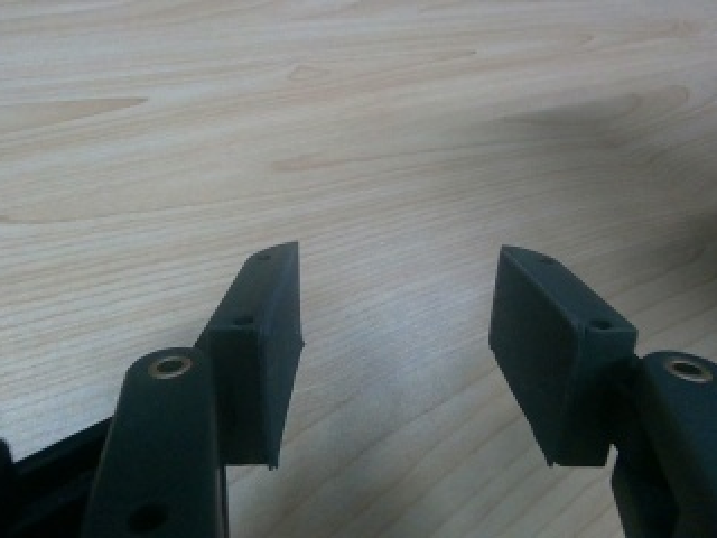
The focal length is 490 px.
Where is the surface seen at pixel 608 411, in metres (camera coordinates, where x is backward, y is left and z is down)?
(-0.078, -0.040, 0.023)

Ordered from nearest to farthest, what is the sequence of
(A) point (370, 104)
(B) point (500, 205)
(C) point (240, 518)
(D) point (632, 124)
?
1. (C) point (240, 518)
2. (B) point (500, 205)
3. (A) point (370, 104)
4. (D) point (632, 124)

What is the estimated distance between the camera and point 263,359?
2.98 inches

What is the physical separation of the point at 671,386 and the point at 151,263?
5.36 inches

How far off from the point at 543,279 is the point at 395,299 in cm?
7.1

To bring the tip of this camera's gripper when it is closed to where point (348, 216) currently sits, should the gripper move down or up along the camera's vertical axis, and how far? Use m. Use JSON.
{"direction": "up", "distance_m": 0.027}

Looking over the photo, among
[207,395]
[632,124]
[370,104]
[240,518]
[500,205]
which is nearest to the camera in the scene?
[207,395]

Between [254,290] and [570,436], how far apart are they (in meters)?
0.06

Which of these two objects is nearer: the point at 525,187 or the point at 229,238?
the point at 229,238

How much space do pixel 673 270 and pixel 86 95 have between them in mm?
242

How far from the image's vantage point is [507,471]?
130 millimetres

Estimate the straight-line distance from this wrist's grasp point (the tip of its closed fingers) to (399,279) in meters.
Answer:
0.05

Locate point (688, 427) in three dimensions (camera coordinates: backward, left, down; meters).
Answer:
(-0.059, -0.040, 0.019)

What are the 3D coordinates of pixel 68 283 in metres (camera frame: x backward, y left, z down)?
(-0.140, 0.084, 0.004)

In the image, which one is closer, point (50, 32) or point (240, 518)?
point (240, 518)

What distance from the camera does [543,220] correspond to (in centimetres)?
19.3

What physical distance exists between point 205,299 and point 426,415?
0.07 meters

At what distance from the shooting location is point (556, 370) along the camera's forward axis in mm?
81

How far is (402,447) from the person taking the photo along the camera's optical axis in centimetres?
12.9

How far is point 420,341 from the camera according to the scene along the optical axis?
149mm

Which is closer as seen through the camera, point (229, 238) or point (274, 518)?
point (274, 518)

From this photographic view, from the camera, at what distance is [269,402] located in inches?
3.09

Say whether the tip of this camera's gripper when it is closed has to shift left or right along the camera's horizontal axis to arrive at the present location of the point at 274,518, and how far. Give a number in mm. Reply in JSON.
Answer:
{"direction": "left", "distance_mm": 28}

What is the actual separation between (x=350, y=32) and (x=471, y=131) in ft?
0.30

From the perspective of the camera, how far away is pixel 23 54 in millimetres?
201

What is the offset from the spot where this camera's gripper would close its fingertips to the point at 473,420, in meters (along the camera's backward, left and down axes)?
(-0.023, -0.024, 0.035)

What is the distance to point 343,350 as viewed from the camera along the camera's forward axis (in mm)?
143
